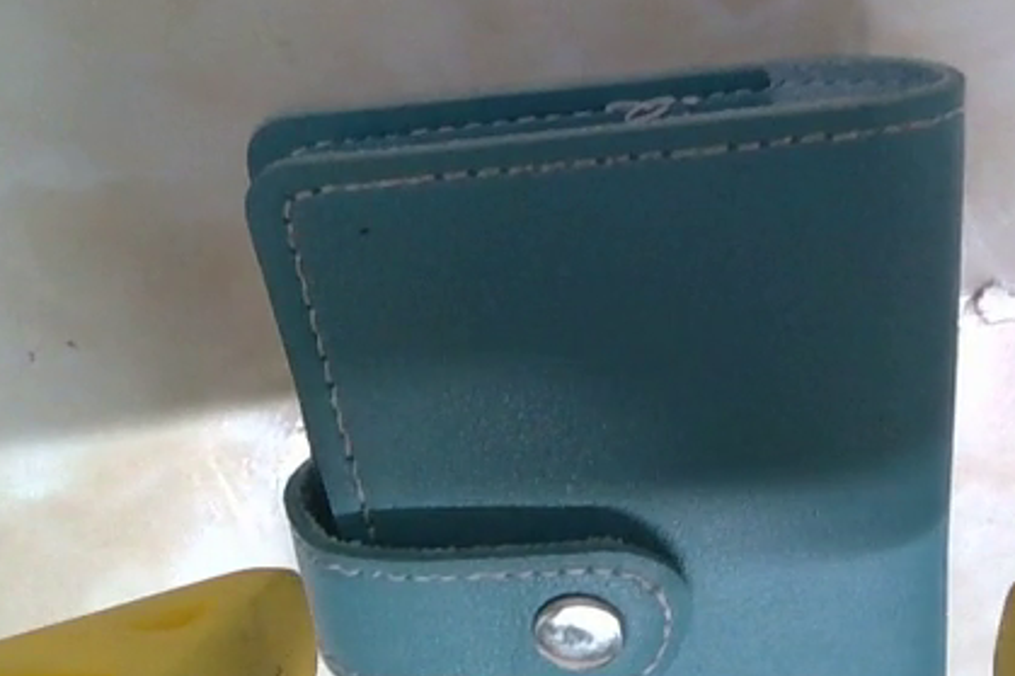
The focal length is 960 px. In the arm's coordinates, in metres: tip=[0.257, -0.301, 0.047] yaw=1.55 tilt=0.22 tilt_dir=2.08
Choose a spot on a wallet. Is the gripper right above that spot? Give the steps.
Wallet: at (618, 338)
Spot straight below the gripper: (644, 582)
Offset right in the picture ≈ -0.003 m
Offset up in the picture ≈ 0.028 m
Picture right, in the arm's axes = (cos(yaw), sin(yaw)) = (cos(1.55), sin(1.55)) = (0.021, 1.000)
Picture up, in the arm's axes = (-sin(yaw), cos(yaw)) = (-1.000, 0.021)
Move = offset right · picture right + offset up · picture up = -0.003 · (0.021, 1.000) + 0.028 · (-1.000, 0.021) = (-0.028, -0.002) m
New position = tip + move = (0.257, -0.301) + (-0.028, -0.002) = (0.229, -0.303) m
Distance to move = √((-0.028)² + (-0.002)²) = 0.028 m
Lined up (within 0.02 m)? 0.028 ≥ 0.02, so no
